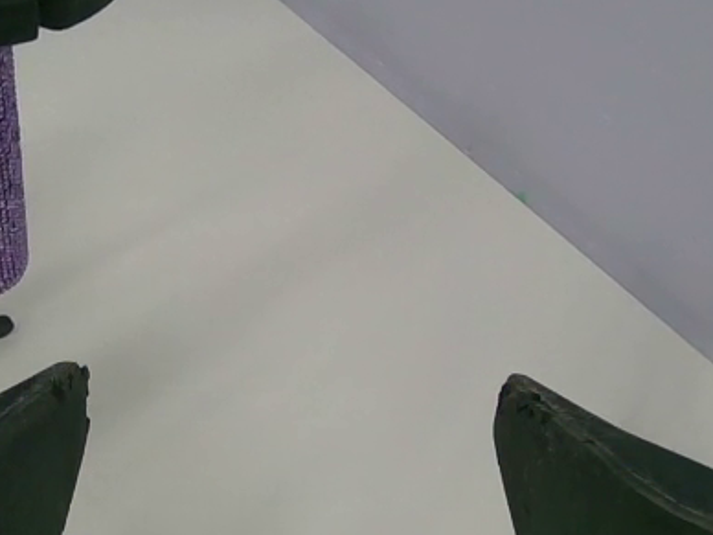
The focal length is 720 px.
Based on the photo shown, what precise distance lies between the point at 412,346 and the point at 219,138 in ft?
0.751

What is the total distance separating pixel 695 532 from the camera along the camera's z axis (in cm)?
7.5

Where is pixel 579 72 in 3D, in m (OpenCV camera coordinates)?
(0.182, -0.159, 0.613)

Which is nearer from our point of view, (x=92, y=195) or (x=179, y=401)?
(x=179, y=401)

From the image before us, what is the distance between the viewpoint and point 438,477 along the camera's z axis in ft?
1.511

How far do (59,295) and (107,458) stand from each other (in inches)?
4.50

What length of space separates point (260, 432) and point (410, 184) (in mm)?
283

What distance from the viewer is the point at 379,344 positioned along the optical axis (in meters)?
0.510

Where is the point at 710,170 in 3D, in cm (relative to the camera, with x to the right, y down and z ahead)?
(27.5, -7.5, 58.6)

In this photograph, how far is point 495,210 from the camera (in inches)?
25.69

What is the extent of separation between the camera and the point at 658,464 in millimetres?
97

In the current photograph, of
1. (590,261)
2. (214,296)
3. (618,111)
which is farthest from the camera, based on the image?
(590,261)

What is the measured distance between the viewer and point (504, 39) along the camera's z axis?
63.7 cm

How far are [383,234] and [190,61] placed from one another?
232 millimetres

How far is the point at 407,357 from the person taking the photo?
0.512 meters

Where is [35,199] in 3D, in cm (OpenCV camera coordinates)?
(-22.0, -4.7, 48.0)

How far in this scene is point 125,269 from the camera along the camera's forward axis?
471 millimetres

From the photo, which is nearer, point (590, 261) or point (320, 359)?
point (320, 359)

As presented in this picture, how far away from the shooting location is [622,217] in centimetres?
64.6

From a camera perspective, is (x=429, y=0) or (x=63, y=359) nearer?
(x=63, y=359)

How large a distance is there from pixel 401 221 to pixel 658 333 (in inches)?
9.49

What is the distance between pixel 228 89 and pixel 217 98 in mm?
19

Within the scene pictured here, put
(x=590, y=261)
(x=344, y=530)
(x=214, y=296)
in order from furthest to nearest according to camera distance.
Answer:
(x=590, y=261), (x=214, y=296), (x=344, y=530)
